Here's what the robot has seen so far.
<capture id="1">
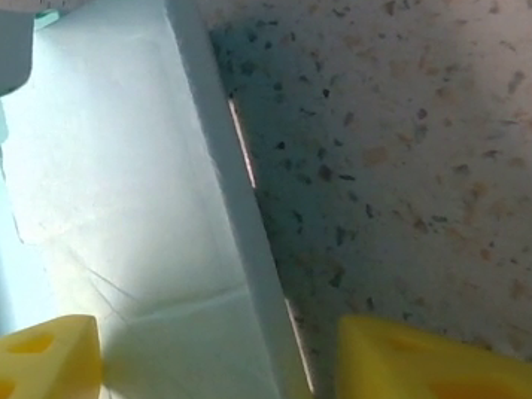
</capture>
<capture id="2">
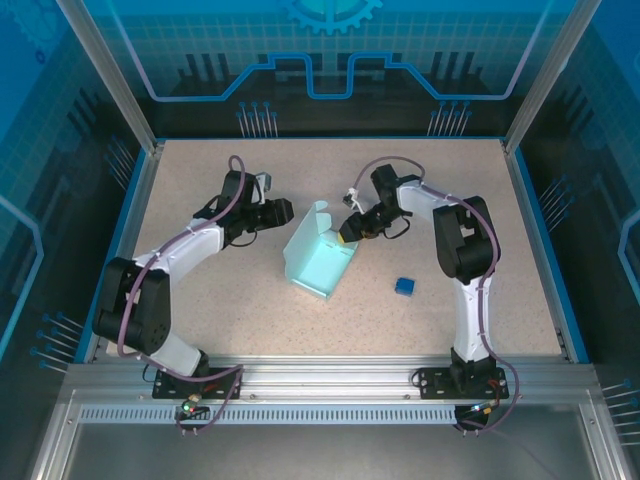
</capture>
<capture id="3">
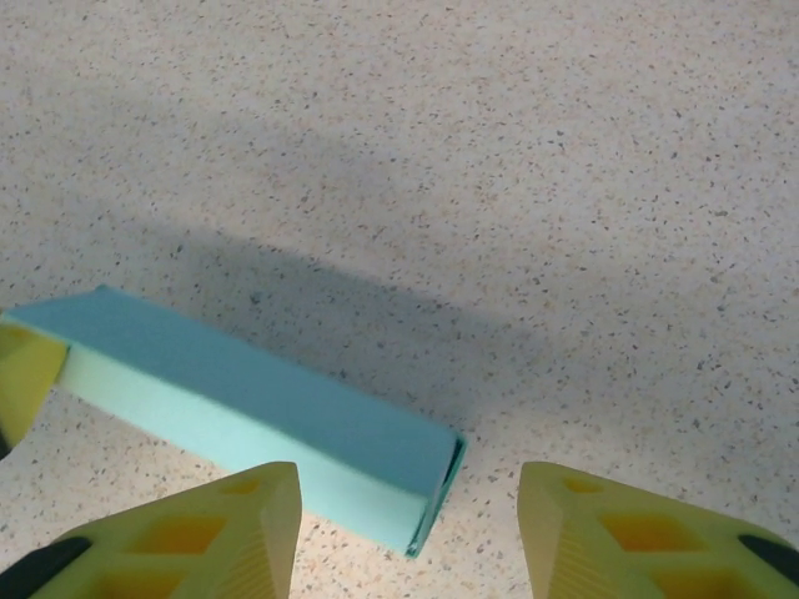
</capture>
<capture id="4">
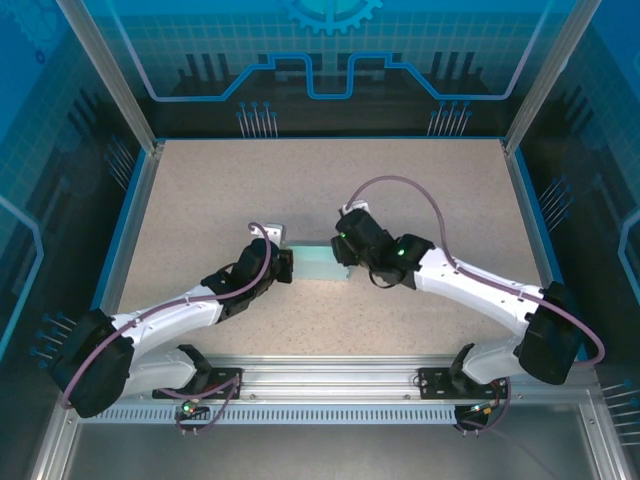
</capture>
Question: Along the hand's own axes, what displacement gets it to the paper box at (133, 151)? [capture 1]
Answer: left 14 mm, up 25 mm, forward 19 mm

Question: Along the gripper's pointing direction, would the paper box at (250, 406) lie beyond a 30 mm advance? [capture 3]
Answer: yes

